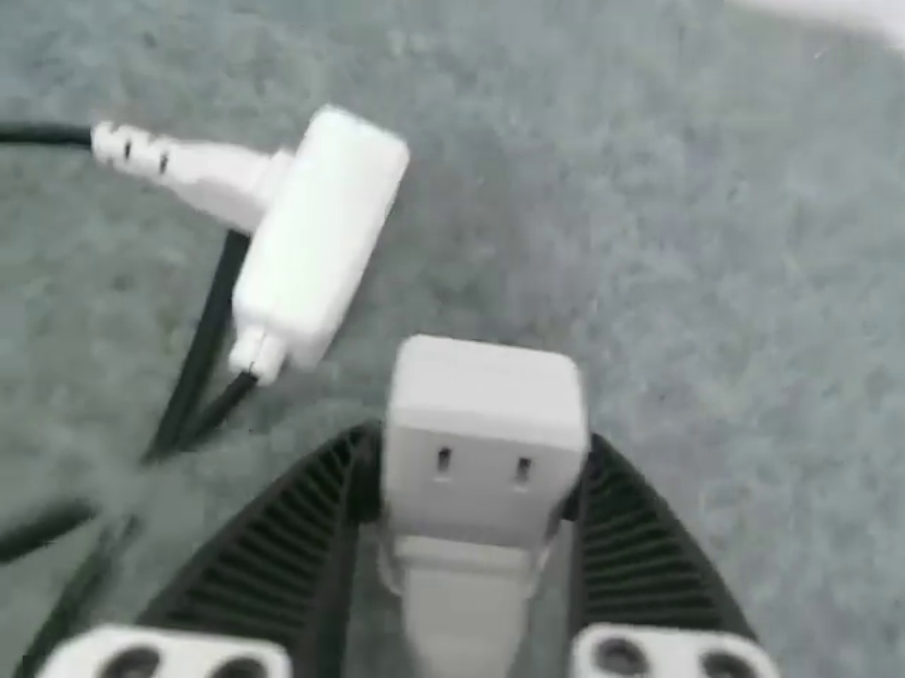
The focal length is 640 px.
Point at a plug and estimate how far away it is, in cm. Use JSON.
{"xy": [318, 229], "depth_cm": 12.8}
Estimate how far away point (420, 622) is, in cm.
11.6
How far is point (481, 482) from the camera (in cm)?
11.0
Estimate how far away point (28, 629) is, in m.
0.112
